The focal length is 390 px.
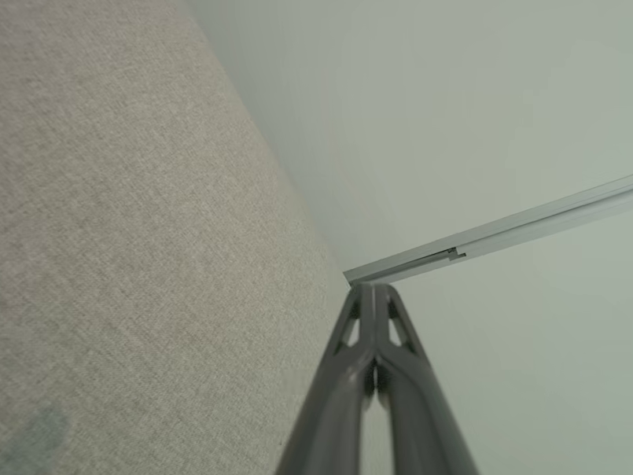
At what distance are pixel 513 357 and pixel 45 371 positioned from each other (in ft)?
3.060

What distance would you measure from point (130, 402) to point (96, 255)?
66 mm

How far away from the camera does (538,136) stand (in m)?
0.621

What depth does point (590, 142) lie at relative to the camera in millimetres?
605

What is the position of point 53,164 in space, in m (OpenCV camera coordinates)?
(-0.113, -0.031, 0.188)

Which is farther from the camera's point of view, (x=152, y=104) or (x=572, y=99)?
(x=572, y=99)

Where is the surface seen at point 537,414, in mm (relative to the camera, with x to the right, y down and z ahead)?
(592, 479, 921)

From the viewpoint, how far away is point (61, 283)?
0.170 meters

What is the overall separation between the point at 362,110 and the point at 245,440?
0.561 metres

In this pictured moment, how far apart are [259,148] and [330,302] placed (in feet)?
0.551

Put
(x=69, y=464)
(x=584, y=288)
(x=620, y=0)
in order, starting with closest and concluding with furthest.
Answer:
(x=69, y=464) → (x=620, y=0) → (x=584, y=288)

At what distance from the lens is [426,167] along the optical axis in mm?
683

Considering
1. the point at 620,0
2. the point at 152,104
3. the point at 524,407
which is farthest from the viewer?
the point at 524,407

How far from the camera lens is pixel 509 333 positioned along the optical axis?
821mm

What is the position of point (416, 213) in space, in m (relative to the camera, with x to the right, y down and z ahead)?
(0.193, -0.047, 0.729)

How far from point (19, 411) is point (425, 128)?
0.636m

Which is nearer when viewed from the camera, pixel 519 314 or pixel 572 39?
pixel 572 39

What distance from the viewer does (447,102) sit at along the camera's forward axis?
627 mm

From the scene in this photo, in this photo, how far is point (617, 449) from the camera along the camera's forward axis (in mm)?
918

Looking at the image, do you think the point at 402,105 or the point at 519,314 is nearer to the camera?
the point at 402,105

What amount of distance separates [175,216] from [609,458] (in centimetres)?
133.2

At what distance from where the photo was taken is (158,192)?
238 mm

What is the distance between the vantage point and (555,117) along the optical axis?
1.972 feet
